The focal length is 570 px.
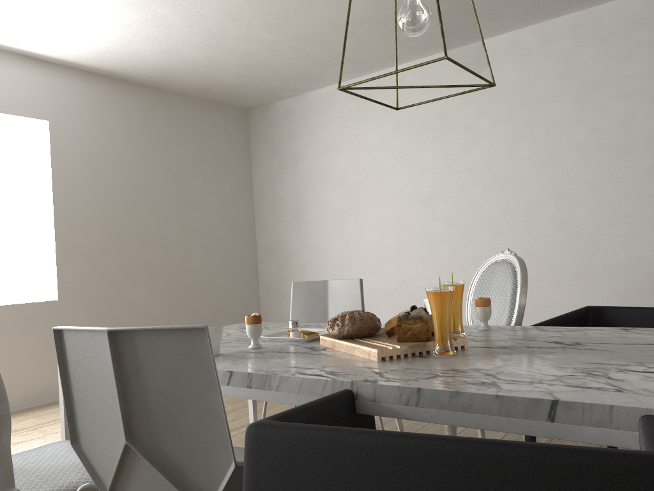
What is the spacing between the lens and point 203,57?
13.5 feet

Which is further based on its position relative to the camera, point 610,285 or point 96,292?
point 96,292

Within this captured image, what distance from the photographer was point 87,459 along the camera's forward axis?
1.08 meters

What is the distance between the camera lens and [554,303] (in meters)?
3.88

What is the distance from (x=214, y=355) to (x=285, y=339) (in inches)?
10.8

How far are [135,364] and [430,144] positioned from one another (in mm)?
3779

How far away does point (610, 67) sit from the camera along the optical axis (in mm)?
3649

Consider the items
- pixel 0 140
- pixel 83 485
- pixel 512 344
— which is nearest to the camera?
pixel 83 485

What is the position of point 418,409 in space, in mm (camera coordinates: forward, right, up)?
(1054, 169, -305)

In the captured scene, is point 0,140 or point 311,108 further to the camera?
point 311,108

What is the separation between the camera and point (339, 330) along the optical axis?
1.54m

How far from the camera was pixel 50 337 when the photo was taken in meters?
3.89

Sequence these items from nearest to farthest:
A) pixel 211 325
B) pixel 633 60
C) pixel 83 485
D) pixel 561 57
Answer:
pixel 83 485
pixel 633 60
pixel 561 57
pixel 211 325

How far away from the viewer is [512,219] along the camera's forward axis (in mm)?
4046

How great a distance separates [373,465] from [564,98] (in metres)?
3.66

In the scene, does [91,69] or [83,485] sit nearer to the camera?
[83,485]

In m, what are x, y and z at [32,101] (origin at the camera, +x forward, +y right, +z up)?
(3.90, -2.03, 0.99)

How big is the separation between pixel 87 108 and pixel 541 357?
3944mm

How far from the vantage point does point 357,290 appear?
264cm

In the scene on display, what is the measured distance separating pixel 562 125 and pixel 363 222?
1731 millimetres

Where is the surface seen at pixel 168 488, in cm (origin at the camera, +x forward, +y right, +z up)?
(98, -28, -42)

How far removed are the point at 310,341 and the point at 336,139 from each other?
3424 mm

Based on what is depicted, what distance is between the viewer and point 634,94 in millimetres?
3570
